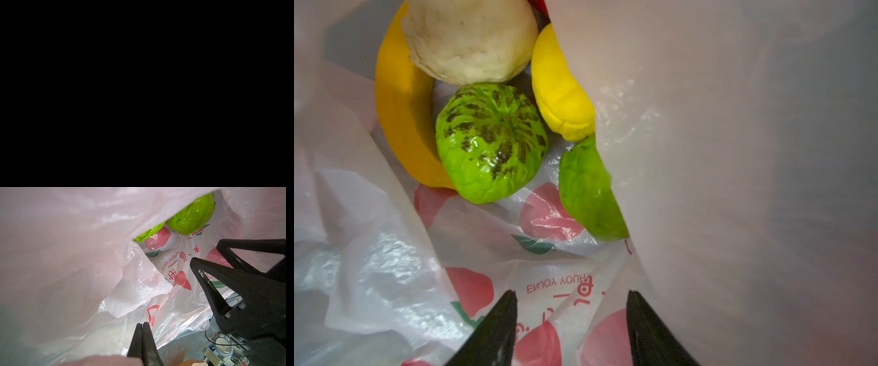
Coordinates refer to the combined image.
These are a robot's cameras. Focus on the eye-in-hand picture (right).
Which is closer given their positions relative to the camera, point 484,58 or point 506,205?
point 484,58

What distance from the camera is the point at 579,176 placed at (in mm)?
124

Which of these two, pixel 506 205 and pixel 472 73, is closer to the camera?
pixel 472 73

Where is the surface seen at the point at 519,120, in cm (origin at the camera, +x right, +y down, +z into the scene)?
(-3.5, -3.7, 13.1)

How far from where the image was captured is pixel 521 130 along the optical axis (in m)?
0.129

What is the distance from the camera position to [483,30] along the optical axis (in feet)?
0.380

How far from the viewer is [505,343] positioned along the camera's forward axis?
0.077m

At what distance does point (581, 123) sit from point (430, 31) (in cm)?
9.7

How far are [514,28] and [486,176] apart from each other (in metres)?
0.084

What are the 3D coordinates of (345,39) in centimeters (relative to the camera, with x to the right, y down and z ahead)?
(-18.6, -11.0, 16.7)

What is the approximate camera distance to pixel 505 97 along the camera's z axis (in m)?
0.132

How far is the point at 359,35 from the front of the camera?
6.55 inches

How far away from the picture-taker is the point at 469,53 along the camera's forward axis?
0.119m

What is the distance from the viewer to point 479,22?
11.4cm

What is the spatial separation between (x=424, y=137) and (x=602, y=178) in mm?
135

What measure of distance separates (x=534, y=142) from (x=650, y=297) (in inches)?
5.19

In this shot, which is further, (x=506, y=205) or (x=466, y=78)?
(x=506, y=205)
